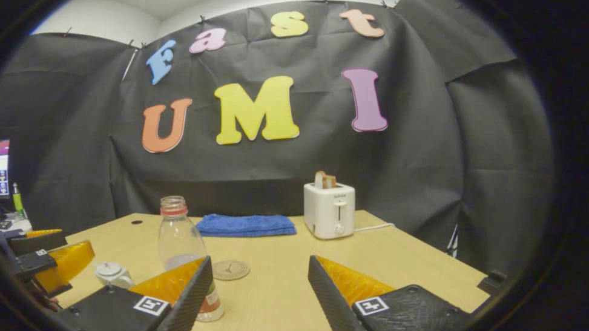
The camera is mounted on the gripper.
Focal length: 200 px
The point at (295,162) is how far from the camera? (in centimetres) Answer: 73.3 cm
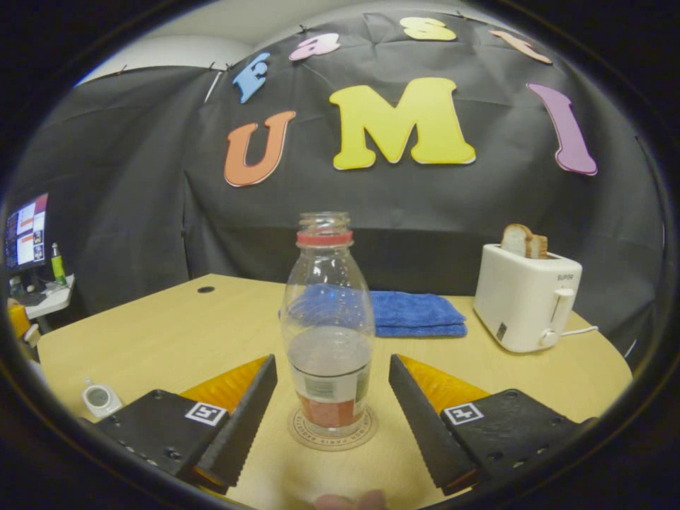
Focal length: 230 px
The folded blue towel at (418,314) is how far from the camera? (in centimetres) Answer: 38.4 cm
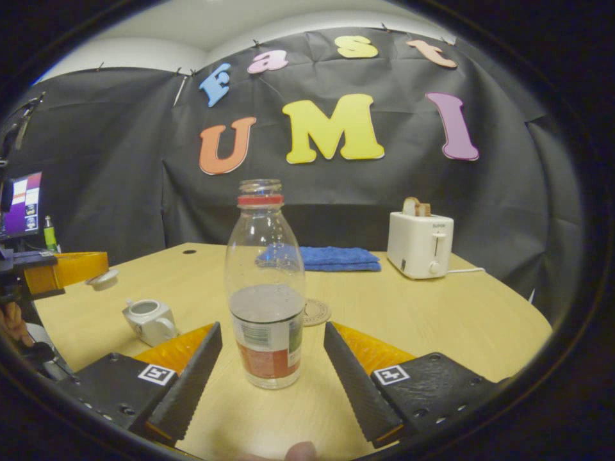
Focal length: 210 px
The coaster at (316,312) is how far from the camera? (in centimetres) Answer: 32.0 cm
